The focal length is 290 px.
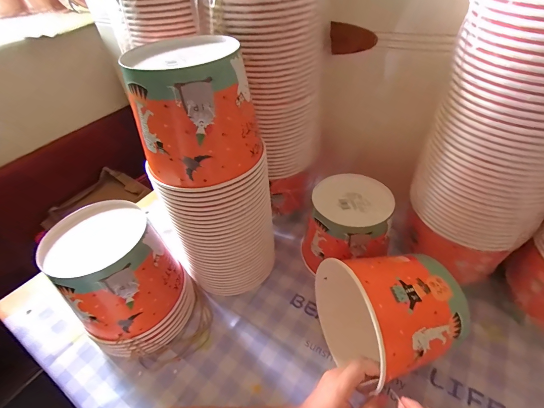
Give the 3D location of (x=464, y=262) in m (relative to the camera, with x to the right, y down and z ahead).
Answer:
(0.279, 0.084, 0.424)

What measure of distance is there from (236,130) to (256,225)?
0.20 meters

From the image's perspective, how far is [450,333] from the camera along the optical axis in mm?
341

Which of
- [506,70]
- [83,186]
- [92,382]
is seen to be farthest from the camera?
[83,186]

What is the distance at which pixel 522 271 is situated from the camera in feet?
1.36

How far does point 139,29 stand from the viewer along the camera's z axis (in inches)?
17.01

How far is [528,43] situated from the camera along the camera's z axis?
250 millimetres

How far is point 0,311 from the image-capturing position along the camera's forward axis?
1.643ft

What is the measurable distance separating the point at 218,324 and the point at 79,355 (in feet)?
0.69

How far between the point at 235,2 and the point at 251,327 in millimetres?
465

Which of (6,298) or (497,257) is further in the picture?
(6,298)

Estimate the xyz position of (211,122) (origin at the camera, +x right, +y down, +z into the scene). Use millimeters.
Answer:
(-66, -88, 318)

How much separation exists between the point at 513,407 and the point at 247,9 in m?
0.60

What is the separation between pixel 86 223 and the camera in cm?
40.7

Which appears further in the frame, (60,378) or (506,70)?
(60,378)

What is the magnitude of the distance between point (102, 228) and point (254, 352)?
0.932 ft

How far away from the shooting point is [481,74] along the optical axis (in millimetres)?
287

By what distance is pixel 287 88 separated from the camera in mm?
444

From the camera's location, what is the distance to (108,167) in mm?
1026

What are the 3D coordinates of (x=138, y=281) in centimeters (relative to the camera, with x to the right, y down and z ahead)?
(-17.0, 9.8, 37.3)

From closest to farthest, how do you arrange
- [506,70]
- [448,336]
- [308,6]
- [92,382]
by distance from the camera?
1. [506,70]
2. [448,336]
3. [308,6]
4. [92,382]

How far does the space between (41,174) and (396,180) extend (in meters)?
0.97
